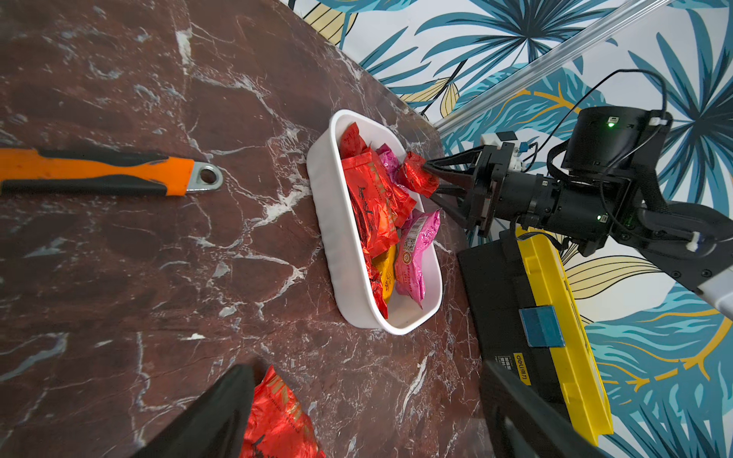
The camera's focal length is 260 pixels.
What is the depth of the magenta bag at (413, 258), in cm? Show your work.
True size ~ 10.1 cm
Edges: (406, 294), (423, 213)
Apparent size = sqrt((423 - 406)**2 + (294 - 213)**2) = 83 px
Distance = focal length * true size / apparent size = 260 * 10.1 / 83 = 31.6 cm
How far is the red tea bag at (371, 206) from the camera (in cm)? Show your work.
True size ~ 10.9 cm
Edges: (359, 155), (383, 252)
Apparent size = sqrt((383 - 359)**2 + (252 - 155)**2) = 100 px
Distance = focal length * true size / apparent size = 260 * 10.9 / 100 = 28.3 cm
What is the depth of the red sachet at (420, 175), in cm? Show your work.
True size ~ 5.8 cm
Edges: (402, 165), (438, 186)
Apparent size = sqrt((438 - 402)**2 + (186 - 165)**2) = 42 px
Distance = focal length * true size / apparent size = 260 * 5.8 / 42 = 35.9 cm
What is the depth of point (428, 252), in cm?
37.3
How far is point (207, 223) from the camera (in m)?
0.213
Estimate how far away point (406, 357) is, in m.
0.361
